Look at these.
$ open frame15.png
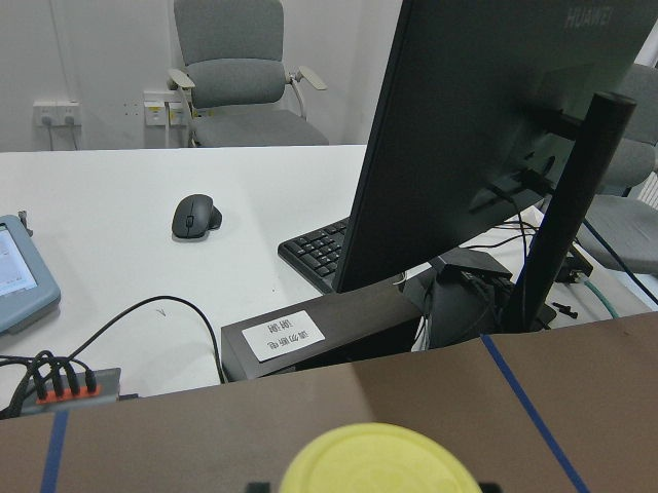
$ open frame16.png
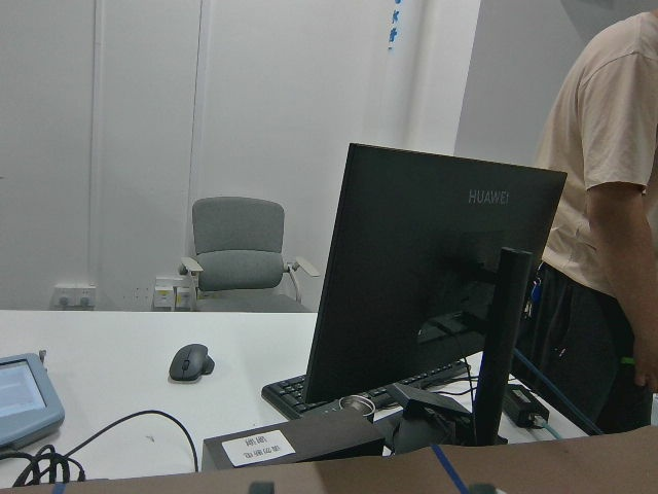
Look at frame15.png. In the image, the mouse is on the left.
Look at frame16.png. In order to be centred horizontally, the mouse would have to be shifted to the right.
